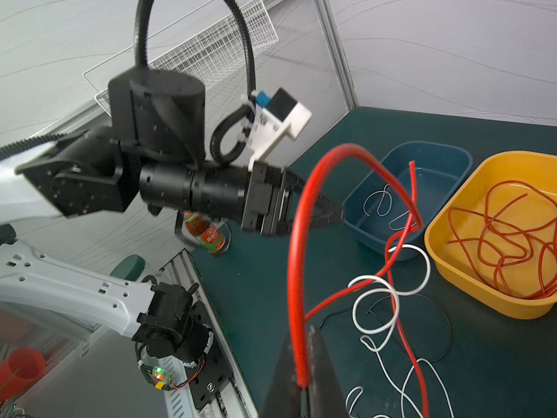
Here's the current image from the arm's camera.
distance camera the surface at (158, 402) 49.2 centimeters
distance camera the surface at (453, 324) 33.9 centimeters
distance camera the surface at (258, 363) 44.7 centimeters
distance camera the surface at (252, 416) 39.8 centimeters
